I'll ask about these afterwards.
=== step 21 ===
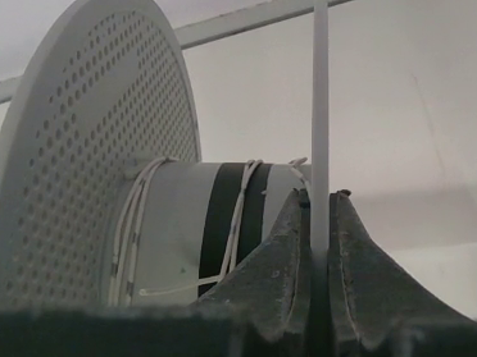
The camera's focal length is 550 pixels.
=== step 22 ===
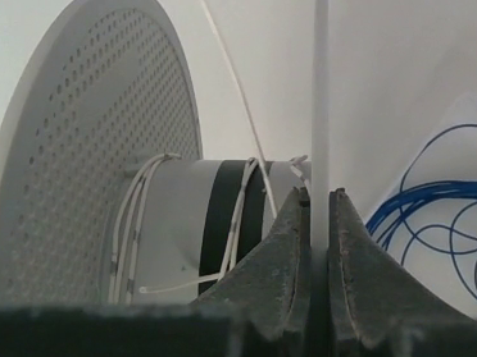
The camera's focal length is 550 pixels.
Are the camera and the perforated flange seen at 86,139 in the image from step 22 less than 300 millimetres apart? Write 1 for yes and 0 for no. 1
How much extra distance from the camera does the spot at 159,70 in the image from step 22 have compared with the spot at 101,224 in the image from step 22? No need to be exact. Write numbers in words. thirty-six millimetres
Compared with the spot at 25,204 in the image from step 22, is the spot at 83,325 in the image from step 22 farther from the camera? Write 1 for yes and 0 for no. 0
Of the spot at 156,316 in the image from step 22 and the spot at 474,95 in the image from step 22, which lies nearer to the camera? the spot at 156,316 in the image from step 22
